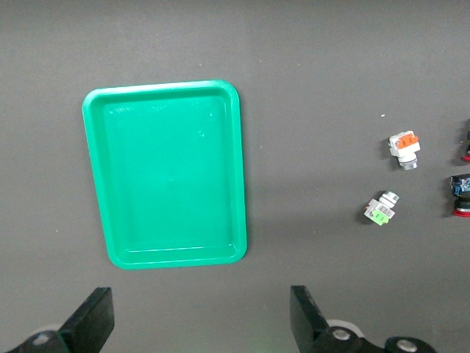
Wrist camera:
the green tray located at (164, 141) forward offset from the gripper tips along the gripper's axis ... 39.2cm.
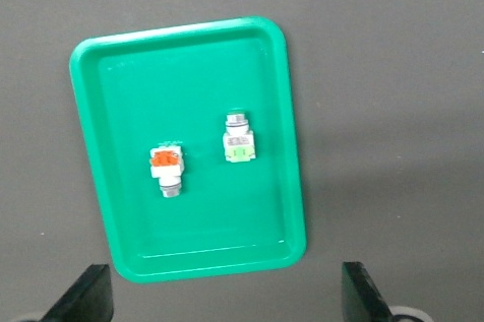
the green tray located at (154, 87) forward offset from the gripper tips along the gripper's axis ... 35.4cm.
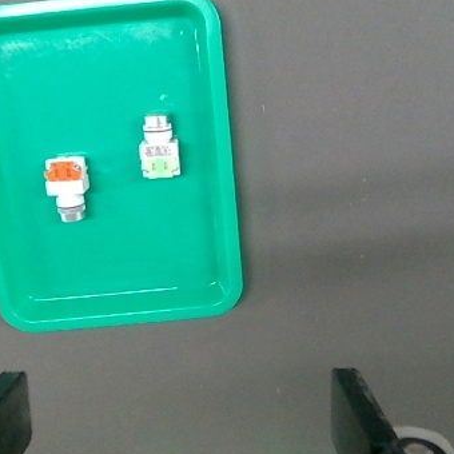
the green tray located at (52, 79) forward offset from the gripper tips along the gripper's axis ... 36.4cm.
